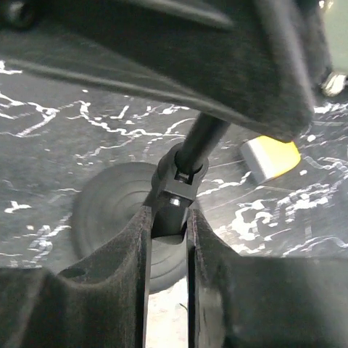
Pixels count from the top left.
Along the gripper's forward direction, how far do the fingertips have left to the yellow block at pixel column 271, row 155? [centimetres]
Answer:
13.4 cm.
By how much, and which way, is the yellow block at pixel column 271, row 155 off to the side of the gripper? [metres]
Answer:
That's 0.094 m right.
